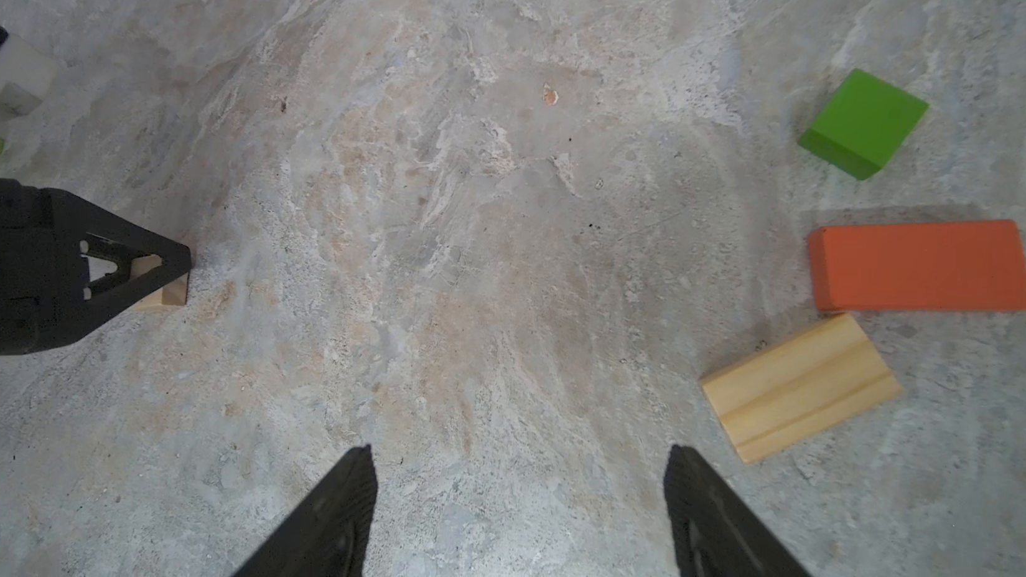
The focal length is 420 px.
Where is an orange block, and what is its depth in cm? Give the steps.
Location: (947, 264)
Endpoints: (919, 224), (922, 309)
Span in pixels = √((922 − 919)² + (309 − 224)²) = 85 px
True span ≈ 2.9 cm
Depth = focal length × true span ÷ span in pixels = 420 × 2.9 ÷ 85 = 14.3 cm
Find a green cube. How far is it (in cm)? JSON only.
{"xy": [868, 119], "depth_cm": 16.9}
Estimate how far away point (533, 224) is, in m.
0.21
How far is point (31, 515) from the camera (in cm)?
26.0
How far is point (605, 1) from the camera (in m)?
0.23
